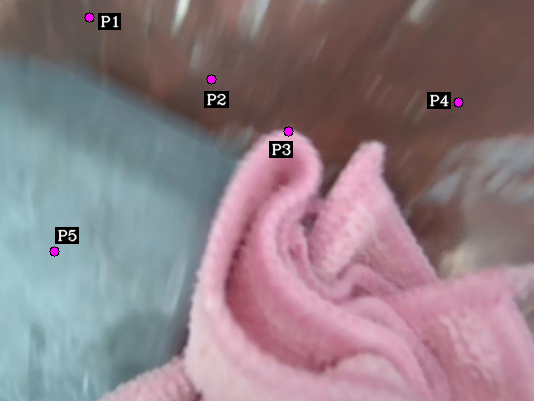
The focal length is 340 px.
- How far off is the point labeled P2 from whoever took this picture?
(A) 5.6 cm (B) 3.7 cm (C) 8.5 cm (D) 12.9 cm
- C
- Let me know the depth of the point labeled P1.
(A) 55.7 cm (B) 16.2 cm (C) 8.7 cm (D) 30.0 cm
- C
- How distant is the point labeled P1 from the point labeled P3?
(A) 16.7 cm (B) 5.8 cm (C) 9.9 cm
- B
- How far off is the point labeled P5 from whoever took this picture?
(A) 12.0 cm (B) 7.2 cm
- B
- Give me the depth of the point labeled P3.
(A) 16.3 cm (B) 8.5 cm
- B
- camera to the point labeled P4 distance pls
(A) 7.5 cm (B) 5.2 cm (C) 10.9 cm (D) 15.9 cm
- A
